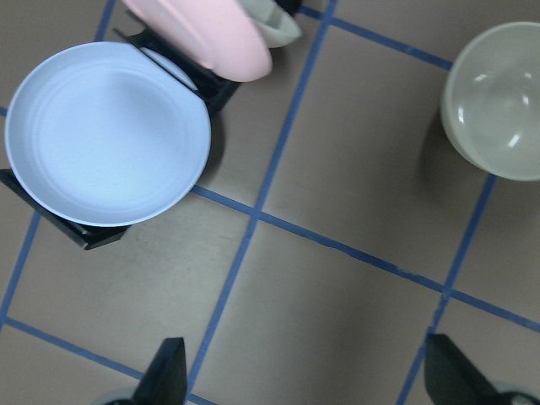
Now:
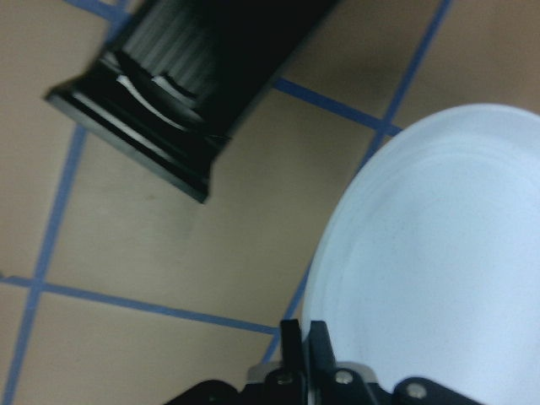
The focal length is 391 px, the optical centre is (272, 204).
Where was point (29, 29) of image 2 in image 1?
out of view
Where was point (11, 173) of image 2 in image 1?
out of view
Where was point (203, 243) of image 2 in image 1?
[91, 289]
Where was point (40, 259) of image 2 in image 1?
out of view
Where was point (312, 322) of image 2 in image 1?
on the gripper
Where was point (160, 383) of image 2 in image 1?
out of view
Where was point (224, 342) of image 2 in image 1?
[106, 384]
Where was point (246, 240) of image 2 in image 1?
[123, 289]
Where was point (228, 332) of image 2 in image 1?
[109, 374]
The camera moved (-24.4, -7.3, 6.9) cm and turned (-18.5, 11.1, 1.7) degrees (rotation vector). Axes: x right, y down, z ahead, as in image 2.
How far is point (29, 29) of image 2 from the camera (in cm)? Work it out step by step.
In image 1: out of view, so can't triangulate
Depth by eye: about 27.8 cm
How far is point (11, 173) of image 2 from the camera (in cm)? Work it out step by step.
In image 1: out of view, so can't triangulate
Depth by eye: about 31.3 cm
